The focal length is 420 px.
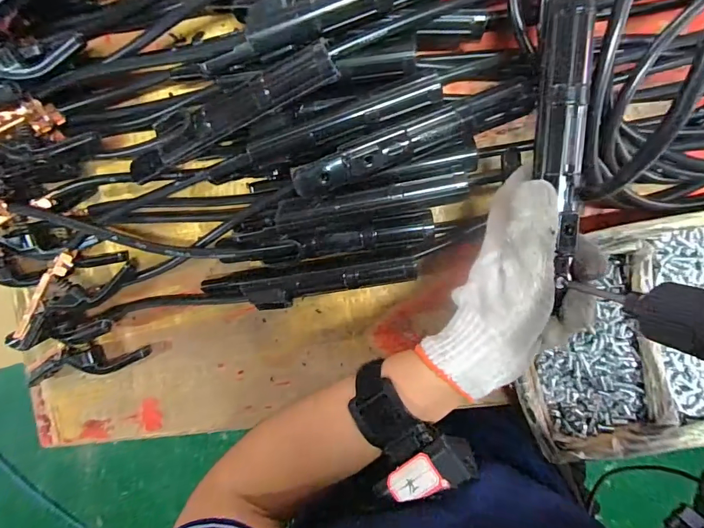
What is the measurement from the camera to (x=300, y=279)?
1.203ft

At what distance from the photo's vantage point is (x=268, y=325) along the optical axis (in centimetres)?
40.1

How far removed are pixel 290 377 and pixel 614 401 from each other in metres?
0.283

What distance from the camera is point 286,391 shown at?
0.403m

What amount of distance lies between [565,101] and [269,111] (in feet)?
0.658

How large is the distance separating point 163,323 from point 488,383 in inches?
11.73

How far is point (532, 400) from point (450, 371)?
10.5 cm

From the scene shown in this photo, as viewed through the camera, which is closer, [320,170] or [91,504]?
[320,170]

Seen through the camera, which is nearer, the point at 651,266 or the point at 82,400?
the point at 651,266

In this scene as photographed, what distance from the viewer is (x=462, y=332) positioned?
0.902 ft

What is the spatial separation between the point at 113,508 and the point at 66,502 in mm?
135

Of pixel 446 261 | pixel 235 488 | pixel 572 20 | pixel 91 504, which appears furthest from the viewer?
pixel 91 504

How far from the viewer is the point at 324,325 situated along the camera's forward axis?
39.5 centimetres

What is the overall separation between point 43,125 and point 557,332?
43.2 cm

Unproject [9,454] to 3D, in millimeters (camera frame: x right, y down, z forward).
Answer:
(-931, 517, 1144)

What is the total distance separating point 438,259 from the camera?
1.254ft

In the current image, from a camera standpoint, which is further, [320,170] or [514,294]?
[320,170]

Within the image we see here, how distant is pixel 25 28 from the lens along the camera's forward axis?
0.353 m

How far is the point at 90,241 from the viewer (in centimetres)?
37.8

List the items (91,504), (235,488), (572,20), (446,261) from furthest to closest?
(91,504)
(446,261)
(235,488)
(572,20)

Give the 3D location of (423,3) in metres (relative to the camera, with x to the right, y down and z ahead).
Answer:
(0.052, -0.189, 0.306)

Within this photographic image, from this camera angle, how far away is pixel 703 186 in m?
0.352

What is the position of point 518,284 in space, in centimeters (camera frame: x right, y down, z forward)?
(10.2, 1.3, 25.8)
